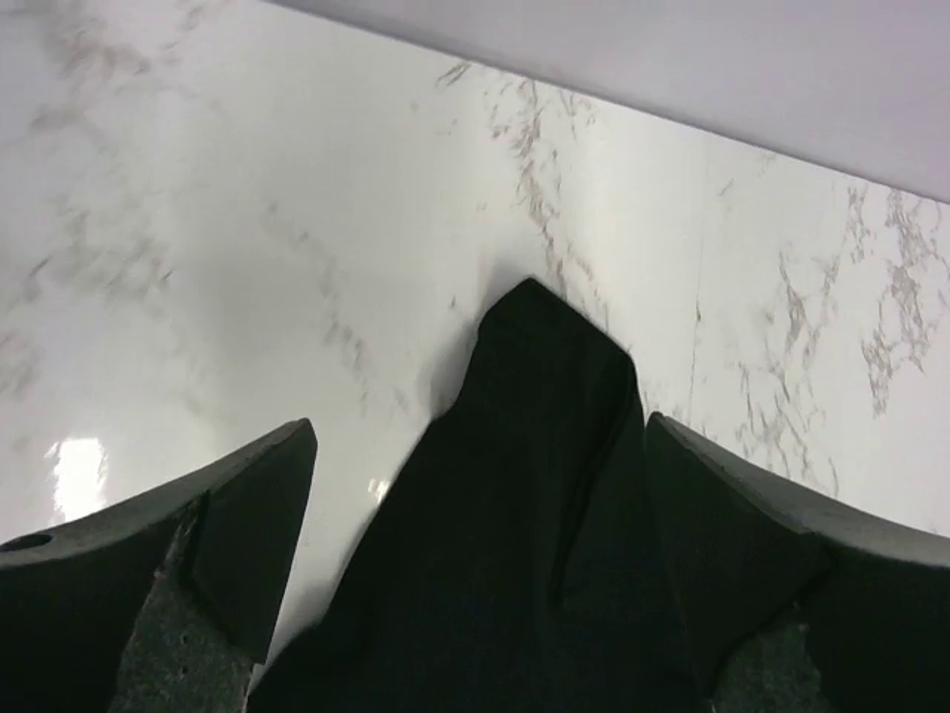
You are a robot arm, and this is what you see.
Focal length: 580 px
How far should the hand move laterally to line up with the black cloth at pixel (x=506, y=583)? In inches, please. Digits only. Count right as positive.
+0.5
